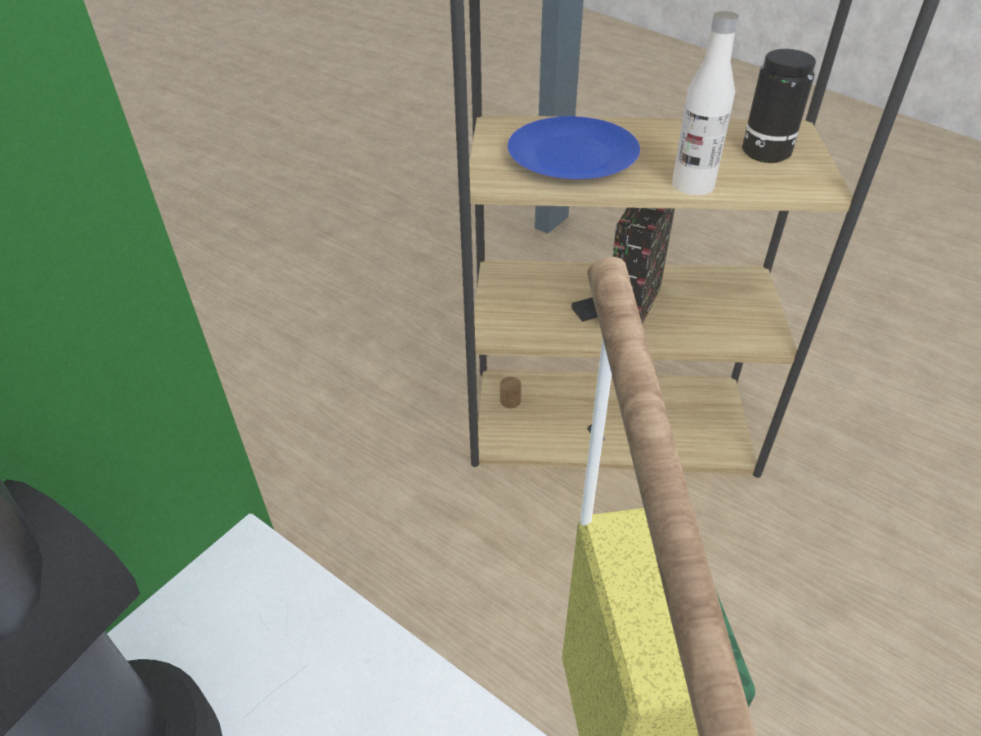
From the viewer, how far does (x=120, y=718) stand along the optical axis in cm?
29.9

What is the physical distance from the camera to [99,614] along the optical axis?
0.258m

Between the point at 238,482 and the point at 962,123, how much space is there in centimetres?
272.5

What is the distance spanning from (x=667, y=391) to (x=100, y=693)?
141.0 centimetres

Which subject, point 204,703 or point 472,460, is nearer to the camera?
point 204,703

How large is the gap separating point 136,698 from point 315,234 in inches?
73.00

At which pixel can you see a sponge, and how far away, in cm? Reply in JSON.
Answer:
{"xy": [626, 636], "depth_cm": 18.7}

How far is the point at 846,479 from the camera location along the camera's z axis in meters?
1.437

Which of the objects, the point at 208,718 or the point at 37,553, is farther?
the point at 208,718

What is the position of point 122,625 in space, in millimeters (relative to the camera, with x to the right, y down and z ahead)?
(-202, 141, 414)

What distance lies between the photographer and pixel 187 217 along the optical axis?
2.135 meters

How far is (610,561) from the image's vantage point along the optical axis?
0.663 ft

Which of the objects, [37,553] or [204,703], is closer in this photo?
[37,553]

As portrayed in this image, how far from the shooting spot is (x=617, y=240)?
1165mm

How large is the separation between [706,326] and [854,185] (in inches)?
49.16

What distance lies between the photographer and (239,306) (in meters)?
1.840

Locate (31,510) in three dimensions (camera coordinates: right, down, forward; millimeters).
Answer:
(-152, 47, 251)

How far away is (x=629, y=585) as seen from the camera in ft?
0.646
